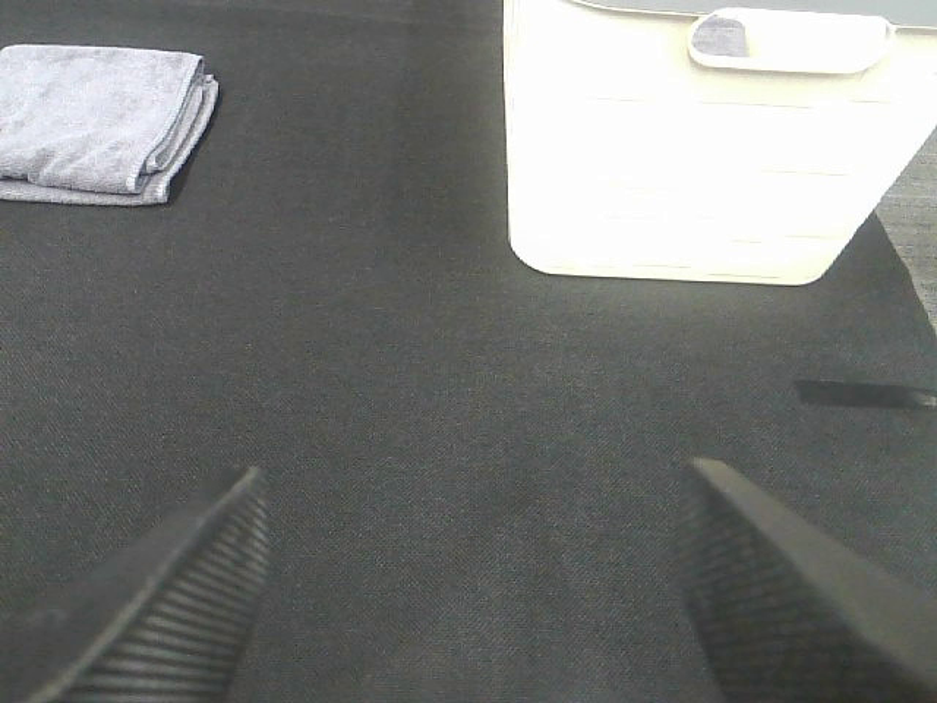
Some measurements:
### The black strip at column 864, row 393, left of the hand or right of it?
right

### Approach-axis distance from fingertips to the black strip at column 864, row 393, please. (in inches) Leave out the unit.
11.4

